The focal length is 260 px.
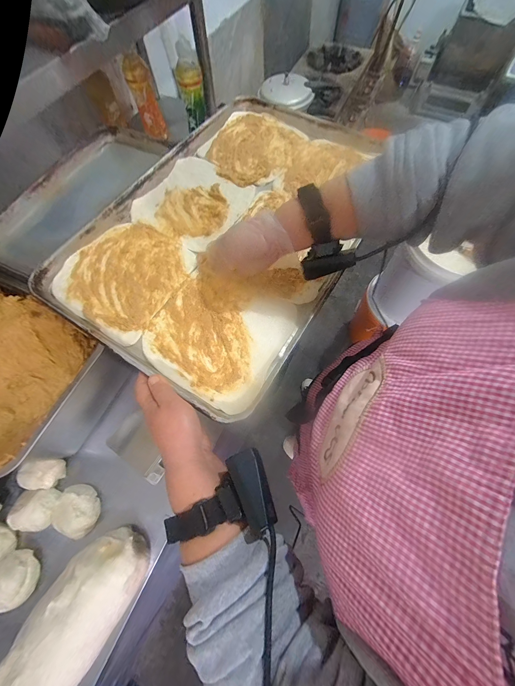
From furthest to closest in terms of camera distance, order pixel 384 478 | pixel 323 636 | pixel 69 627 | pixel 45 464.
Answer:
pixel 45 464, pixel 69 627, pixel 323 636, pixel 384 478

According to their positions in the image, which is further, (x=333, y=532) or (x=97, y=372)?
(x=97, y=372)

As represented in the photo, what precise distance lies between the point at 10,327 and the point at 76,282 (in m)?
0.132

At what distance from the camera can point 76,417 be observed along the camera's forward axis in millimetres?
470

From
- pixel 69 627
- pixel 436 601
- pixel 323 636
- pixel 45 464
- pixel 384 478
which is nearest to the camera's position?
pixel 436 601

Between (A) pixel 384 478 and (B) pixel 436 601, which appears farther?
(A) pixel 384 478

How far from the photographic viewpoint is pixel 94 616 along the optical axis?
366mm

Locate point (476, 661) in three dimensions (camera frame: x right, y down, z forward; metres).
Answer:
(0.099, 0.143, 0.116)

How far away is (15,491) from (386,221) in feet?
2.444

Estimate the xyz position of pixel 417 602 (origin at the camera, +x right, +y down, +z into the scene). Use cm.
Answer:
(8.7, 14.1, 14.0)

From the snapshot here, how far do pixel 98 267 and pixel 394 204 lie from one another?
0.434 m

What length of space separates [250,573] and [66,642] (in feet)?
1.174

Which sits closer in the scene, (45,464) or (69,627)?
(69,627)

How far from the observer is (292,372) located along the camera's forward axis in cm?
133.5

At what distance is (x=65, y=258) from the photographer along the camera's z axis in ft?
1.374

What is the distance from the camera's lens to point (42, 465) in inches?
17.58

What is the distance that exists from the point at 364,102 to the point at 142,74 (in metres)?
1.776

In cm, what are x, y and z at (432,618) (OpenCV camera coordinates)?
(9.0, 14.2, 13.3)

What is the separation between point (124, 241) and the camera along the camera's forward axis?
0.445 m

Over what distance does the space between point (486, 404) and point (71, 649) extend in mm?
585

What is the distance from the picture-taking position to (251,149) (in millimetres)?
530

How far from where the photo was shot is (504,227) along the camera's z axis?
0.706 feet

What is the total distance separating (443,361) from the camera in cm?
19.6
